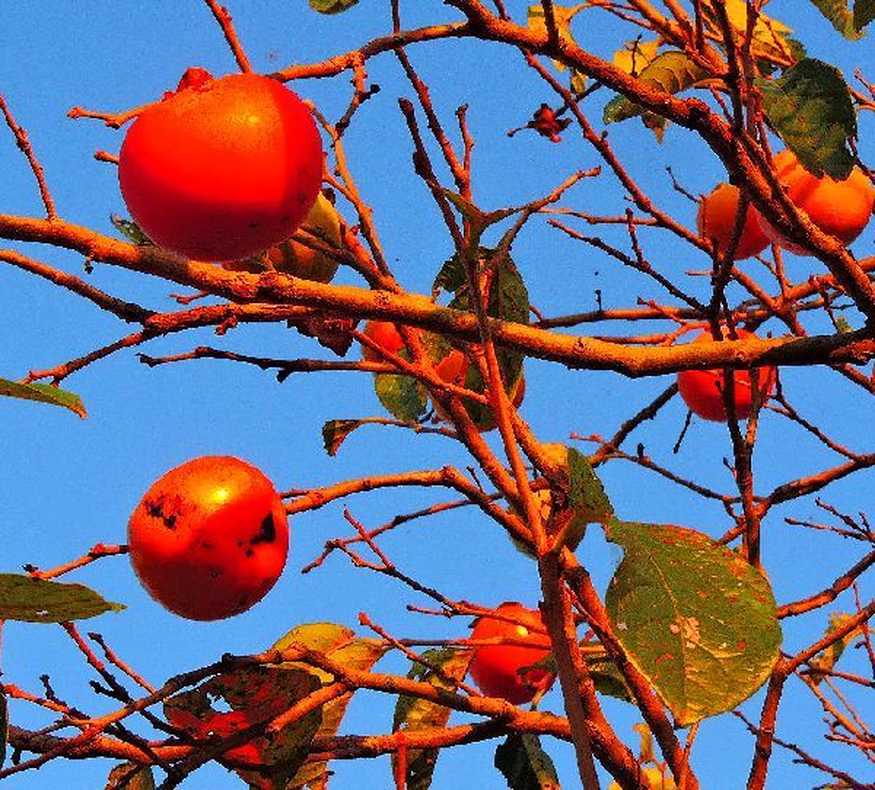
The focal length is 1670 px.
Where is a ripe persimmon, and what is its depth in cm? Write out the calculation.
Location: (222, 166)
Opposite edges: (124, 200), (318, 133)
Span in pixels = √((318 - 124)² + (200 - 133)²) = 205 px
Actual span ≈ 8.1 cm
Depth = focal length · actual span / span in pixels = 1670 · 8.1 / 205 = 66.0 cm
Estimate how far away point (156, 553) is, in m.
0.763
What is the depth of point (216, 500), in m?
0.773
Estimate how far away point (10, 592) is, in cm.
51.0
